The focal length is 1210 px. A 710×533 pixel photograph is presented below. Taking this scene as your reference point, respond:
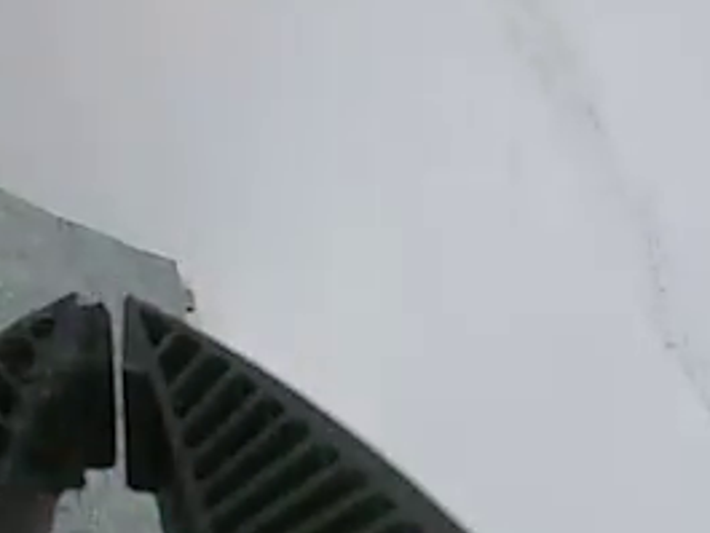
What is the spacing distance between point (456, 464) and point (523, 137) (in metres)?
0.145

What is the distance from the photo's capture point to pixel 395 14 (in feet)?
1.989

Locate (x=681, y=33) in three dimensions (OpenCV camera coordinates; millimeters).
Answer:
(131, -95, 511)

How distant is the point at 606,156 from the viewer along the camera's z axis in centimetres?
52.2

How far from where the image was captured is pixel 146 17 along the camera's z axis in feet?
2.377

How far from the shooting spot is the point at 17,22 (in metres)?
0.808

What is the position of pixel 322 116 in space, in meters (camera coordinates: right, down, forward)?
(-0.016, -0.077, 0.623)

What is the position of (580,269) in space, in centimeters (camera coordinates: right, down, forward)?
(9.2, 0.0, 52.1)

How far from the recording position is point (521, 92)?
0.554m

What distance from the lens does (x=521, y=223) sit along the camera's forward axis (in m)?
0.542

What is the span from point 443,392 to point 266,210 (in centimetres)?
14.6

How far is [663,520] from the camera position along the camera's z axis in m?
0.484

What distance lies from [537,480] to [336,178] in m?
0.180

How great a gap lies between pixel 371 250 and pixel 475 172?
6.4 centimetres

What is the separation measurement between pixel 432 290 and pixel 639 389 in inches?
4.13

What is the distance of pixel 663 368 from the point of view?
49.4 cm

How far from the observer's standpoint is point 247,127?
2.147 feet
